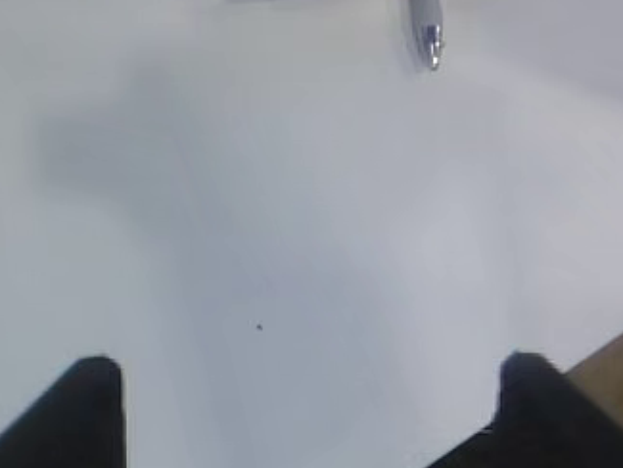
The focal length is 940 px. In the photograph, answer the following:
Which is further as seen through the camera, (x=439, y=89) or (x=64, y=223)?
(x=439, y=89)

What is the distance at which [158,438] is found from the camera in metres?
0.31

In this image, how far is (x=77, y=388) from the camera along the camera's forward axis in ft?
0.35

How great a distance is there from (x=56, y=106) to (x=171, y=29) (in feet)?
0.17

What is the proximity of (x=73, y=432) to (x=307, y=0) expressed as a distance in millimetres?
280

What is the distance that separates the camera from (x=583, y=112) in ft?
1.25

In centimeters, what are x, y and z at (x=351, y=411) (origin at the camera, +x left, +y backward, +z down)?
(-1.4, -32.8, 6.0)

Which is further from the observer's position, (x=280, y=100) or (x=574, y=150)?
(x=574, y=150)

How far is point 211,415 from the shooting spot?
0.31 metres

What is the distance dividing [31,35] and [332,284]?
13.5 centimetres

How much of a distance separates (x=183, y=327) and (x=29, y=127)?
0.08 m

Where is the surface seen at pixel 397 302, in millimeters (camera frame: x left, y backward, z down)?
(-31, -341, 24)

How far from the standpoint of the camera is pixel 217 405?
31.4cm

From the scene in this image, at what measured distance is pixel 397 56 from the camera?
1.185ft

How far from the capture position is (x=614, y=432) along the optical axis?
3.91 inches

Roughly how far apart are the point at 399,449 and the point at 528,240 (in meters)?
0.09

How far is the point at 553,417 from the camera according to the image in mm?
101

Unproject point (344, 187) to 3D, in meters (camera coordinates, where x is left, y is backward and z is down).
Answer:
(-0.012, -0.343, -0.017)

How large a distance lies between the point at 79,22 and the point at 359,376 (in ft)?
0.52

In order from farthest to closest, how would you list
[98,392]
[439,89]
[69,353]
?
[439,89] → [69,353] → [98,392]

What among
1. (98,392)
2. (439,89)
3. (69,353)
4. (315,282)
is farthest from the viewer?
(439,89)

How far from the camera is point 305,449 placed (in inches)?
12.62
